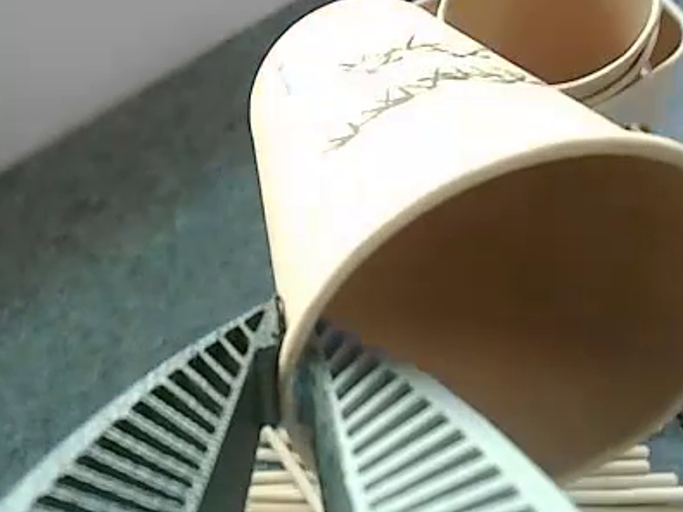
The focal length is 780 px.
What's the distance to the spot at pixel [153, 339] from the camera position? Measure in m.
0.428 metres
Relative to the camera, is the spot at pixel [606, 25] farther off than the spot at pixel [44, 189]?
no
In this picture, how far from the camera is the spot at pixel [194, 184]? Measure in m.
0.477 metres
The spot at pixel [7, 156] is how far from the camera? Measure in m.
0.515 metres
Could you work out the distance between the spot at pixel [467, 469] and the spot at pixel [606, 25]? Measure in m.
0.250 metres
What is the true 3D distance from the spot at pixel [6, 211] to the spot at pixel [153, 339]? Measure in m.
0.151 metres
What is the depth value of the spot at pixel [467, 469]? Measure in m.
0.095 metres
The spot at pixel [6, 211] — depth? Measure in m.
0.495 metres
